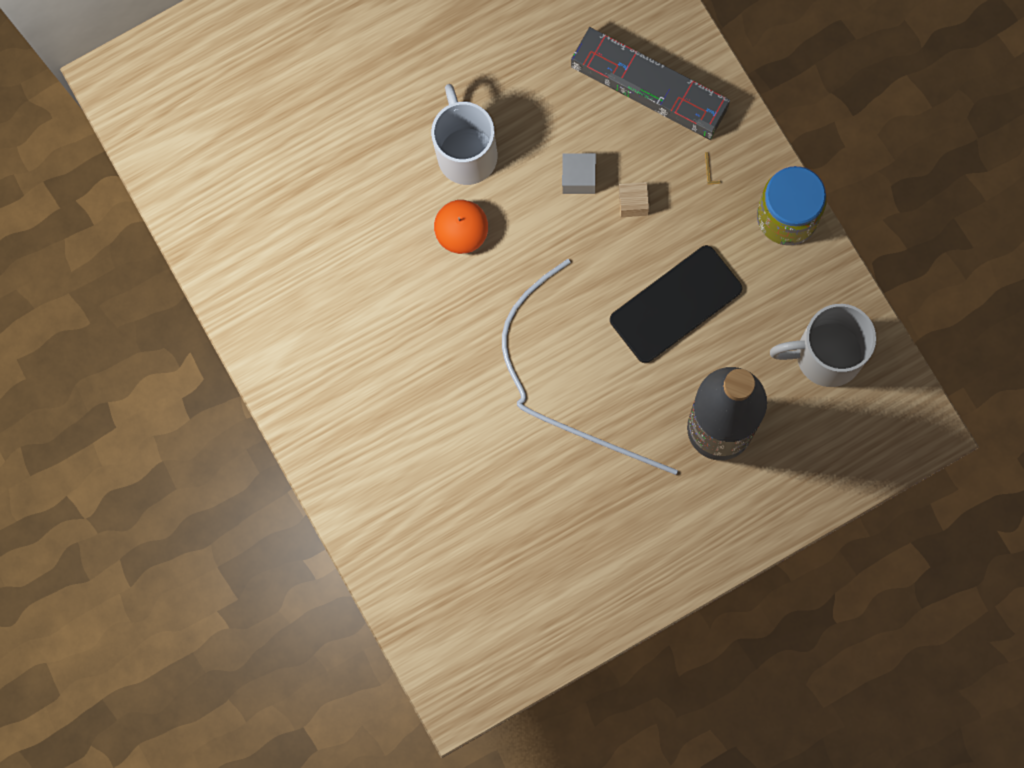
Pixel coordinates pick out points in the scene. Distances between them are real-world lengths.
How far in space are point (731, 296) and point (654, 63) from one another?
0.951ft

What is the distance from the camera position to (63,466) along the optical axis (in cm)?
311.2

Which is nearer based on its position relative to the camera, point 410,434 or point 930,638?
point 410,434

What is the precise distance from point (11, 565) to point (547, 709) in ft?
2.780

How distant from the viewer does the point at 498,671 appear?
2.296 m

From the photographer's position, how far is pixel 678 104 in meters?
2.367

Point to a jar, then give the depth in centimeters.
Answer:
(791,205), 227.7 centimeters

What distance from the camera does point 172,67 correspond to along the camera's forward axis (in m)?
2.434

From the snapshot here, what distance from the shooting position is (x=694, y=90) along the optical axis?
2.370 m

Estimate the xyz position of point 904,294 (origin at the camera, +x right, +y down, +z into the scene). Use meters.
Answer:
(0.605, -0.138, 3.111)

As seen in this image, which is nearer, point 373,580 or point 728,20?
point 373,580

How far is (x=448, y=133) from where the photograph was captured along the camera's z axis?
239.3 cm

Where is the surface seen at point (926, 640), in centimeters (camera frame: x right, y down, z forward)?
(62.0, 38.3, 302.0)

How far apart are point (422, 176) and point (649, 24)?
32.9cm

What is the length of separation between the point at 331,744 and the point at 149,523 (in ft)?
1.437

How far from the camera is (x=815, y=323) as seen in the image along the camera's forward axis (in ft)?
7.589

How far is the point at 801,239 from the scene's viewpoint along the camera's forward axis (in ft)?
7.690

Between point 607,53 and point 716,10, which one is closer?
point 607,53
